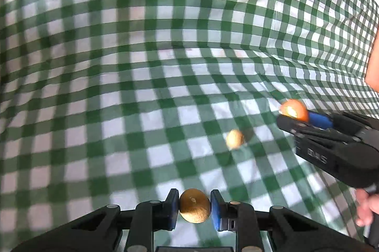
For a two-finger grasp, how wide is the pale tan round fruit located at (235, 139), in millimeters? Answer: About 29 mm, judging by the image.
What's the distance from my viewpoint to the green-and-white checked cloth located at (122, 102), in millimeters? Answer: 294 mm.
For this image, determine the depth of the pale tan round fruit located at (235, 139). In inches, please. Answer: Around 11.1 in.
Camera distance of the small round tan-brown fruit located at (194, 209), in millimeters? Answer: Maybe 128 mm.
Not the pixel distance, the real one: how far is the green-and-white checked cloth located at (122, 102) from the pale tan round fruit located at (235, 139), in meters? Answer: I'd say 0.185 m.
